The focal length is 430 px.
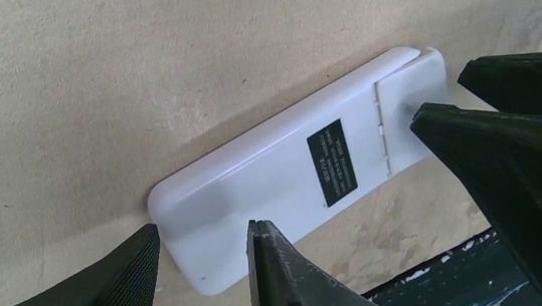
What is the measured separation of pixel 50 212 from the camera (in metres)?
0.144

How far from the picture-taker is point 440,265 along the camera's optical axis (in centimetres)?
28.2

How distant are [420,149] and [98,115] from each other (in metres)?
0.143

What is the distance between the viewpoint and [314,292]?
8.6cm

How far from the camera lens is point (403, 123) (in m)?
0.194

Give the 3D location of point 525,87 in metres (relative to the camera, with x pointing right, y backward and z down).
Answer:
(0.100, -0.179, -0.026)

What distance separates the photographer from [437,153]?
0.571 feet

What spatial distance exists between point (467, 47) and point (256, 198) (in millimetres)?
139

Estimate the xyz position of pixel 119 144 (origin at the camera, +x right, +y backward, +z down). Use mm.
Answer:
(-54, -149, -3)

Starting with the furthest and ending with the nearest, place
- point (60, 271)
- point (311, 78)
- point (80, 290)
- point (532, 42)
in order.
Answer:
point (532, 42) → point (311, 78) → point (60, 271) → point (80, 290)

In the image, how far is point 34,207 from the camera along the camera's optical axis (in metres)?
0.140

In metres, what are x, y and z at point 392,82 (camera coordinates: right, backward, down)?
(0.049, -0.181, -0.029)

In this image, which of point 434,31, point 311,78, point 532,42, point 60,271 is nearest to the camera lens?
point 60,271

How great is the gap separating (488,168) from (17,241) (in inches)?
6.58

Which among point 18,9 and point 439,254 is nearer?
point 18,9

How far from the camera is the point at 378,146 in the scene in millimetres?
191

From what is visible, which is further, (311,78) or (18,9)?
(311,78)

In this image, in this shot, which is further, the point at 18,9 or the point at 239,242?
the point at 239,242

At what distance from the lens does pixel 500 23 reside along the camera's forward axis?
0.232 metres

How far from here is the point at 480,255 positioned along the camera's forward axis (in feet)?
0.991

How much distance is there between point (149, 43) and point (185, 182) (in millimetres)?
49

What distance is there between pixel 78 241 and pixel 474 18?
0.208 meters

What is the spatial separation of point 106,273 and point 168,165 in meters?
0.073
